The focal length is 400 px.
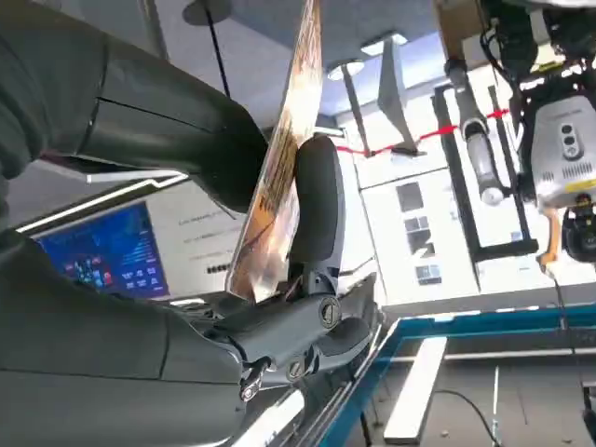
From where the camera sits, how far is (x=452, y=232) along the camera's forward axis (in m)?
5.369

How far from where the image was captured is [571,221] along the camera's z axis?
1.607 m

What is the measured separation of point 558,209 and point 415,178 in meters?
3.973

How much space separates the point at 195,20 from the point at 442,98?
3.855 metres

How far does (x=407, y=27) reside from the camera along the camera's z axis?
3.185 meters

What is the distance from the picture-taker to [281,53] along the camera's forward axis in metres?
3.068

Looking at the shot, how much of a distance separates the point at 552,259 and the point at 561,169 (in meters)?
0.333

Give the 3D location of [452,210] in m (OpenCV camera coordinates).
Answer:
(2.015, -0.164, 5.336)

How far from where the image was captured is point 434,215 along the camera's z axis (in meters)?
5.418

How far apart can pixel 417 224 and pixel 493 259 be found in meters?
1.023

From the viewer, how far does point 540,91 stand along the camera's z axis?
1550 mm

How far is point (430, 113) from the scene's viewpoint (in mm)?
5364

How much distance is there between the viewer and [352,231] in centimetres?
542.9

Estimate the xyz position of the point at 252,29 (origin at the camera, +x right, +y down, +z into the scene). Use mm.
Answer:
(-291, -1242, 2567)

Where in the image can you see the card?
(275,178)
